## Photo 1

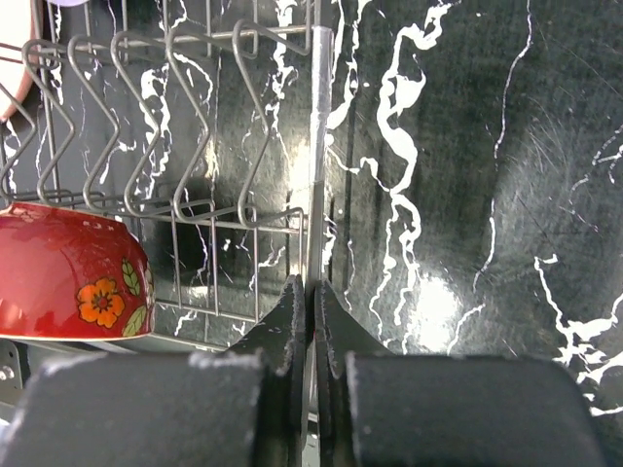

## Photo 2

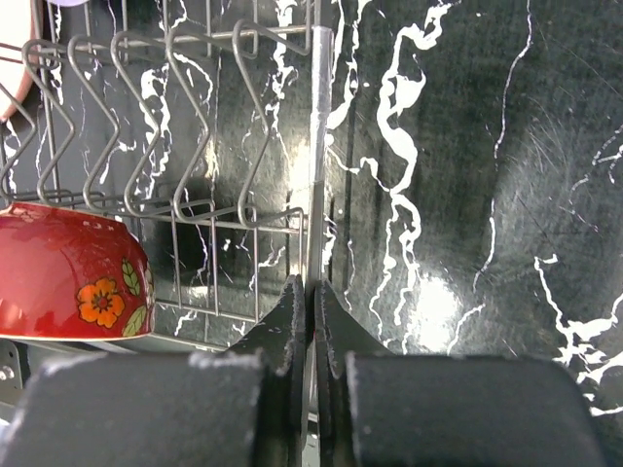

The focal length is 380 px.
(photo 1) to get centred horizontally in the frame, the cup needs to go right.
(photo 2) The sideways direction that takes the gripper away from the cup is right.
